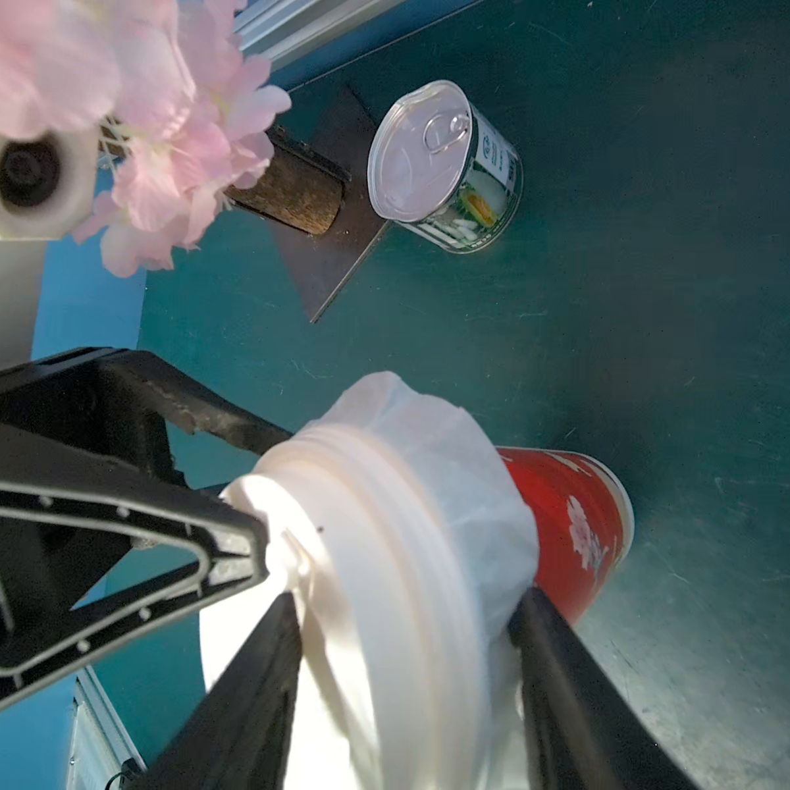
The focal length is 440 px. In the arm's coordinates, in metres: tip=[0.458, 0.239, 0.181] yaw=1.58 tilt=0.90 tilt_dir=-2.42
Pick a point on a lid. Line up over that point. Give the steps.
Lid: at (423, 135)
Spot straight below the gripper: (401, 631)
Error right in the picture ≈ -0.073 m, ignoring height (the point only appears right of the landing spot because of the viewpoint)
Error up in the picture ≈ 0.207 m
Picture right, in the arm's axes = (cos(yaw), sin(yaw)) = (cos(1.58), sin(1.58)) = (-0.009, 1.000)
Picture up, in the arm's axes = (-sin(yaw), cos(yaw)) = (-1.000, -0.009)
Move = error right · picture right + error up · picture up = -0.073 · (-0.009, 1.000) + 0.207 · (-1.000, -0.009) = (-0.206, -0.075) m
Target = tip + move = (0.458, 0.239) + (-0.206, -0.075) = (0.252, 0.164) m
Distance to move = √((-0.206)² + (-0.075)²) = 0.219 m
Lined up before the move (within 0.02 m)? 0.219 ≥ 0.02, so no
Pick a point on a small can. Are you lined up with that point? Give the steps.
Small can: at (446, 168)
Spot straight below the gripper: (401, 631)
Error right in the picture ≈ -0.058 m, ignoring height (the point only appears right of the landing spot because of the viewpoint)
Error up in the picture ≈ 0.182 m
Picture right, in the arm's axes = (cos(yaw), sin(yaw)) = (cos(1.58), sin(1.58)) = (-0.009, 1.000)
Picture up, in the arm's axes = (-sin(yaw), cos(yaw)) = (-1.000, -0.009)
Move = error right · picture right + error up · picture up = -0.058 · (-0.009, 1.000) + 0.182 · (-1.000, -0.009) = (-0.181, -0.060) m
Target = tip + move = (0.458, 0.239) + (-0.181, -0.060) = (0.277, 0.179) m
Distance to move = √((-0.181)² + (-0.060)²) = 0.191 m
Lined up (within 0.02 m)? 0.191 ≥ 0.02, so no
